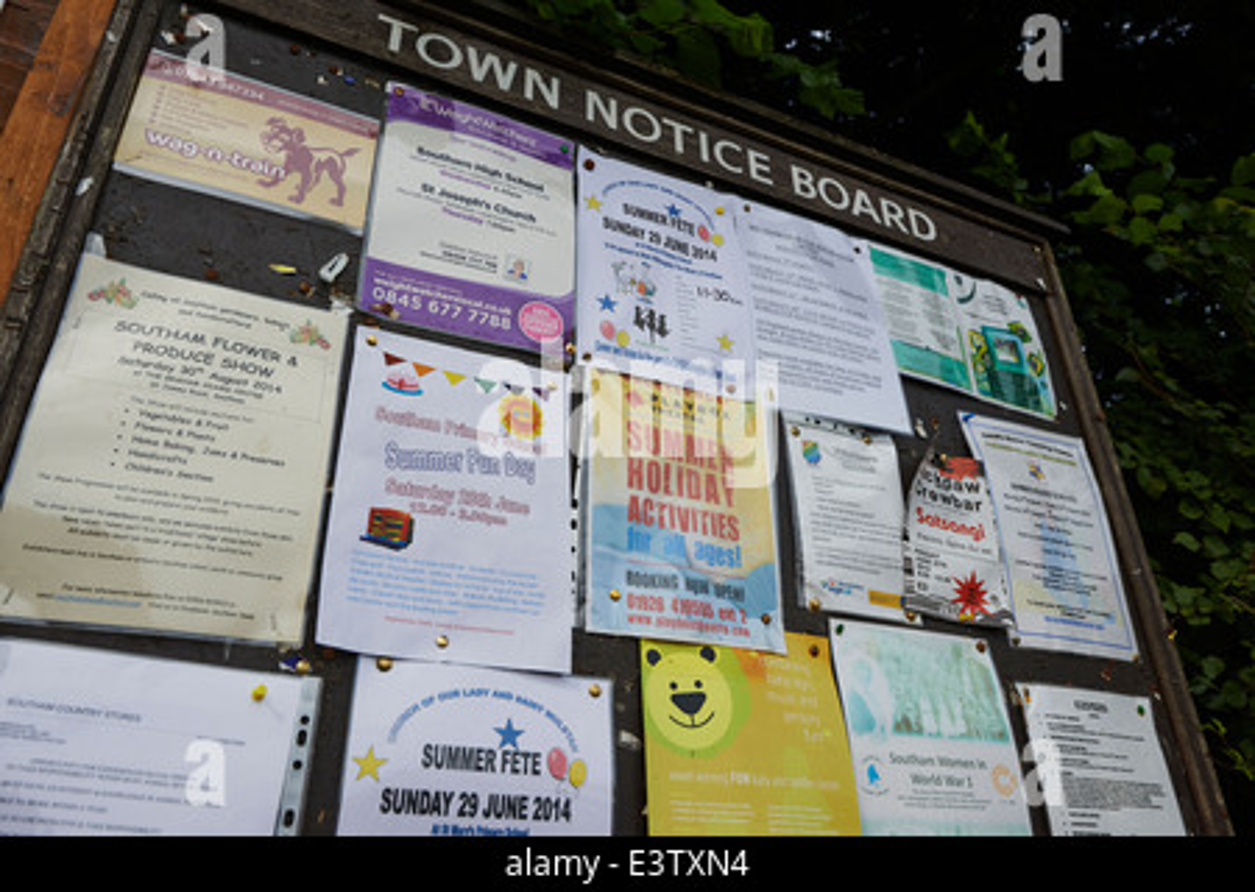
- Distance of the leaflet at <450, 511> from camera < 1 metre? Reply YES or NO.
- YES
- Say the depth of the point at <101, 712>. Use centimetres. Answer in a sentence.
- The camera sees the point at <101, 712> at a depth of 70.6 centimetres.
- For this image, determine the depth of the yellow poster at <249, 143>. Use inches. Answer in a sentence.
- The distance between the lens and the yellow poster at <249, 143> is 35.2 inches.
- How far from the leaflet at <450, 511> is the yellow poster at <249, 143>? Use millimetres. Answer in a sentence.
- Going straight from the yellow poster at <249, 143> to the leaflet at <450, 511> covers 369 millimetres.
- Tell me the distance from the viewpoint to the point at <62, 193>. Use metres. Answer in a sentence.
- The point at <62, 193> has a depth from the camera of 0.797 metres.
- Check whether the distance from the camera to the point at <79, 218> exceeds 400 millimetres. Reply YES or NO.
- YES
